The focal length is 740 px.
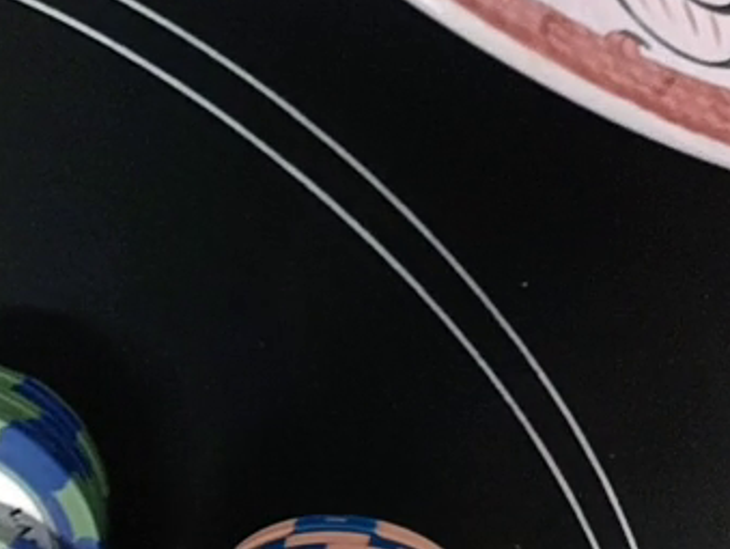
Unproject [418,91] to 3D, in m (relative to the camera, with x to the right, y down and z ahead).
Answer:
(0.008, -0.026, 0.103)

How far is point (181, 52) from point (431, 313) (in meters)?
0.051

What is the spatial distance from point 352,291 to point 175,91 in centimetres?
3.8

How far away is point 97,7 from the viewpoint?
3.77 inches

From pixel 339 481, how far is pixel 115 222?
0.162 feet

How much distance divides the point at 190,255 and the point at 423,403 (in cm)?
4.0

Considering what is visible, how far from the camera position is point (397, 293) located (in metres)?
0.105

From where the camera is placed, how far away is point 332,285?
0.104m

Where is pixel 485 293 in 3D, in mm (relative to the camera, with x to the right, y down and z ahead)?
(18, 3, 106)

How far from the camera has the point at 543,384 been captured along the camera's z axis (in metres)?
0.109

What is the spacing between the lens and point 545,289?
0.353 ft

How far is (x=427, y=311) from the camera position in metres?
0.106

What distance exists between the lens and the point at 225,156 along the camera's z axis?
10.0 centimetres

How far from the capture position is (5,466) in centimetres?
8.7

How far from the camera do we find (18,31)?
9.5 centimetres

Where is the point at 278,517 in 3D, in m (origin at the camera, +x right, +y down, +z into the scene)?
(-0.013, 0.036, 0.106)

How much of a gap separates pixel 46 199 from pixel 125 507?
0.153 feet

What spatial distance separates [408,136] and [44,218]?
0.053 m
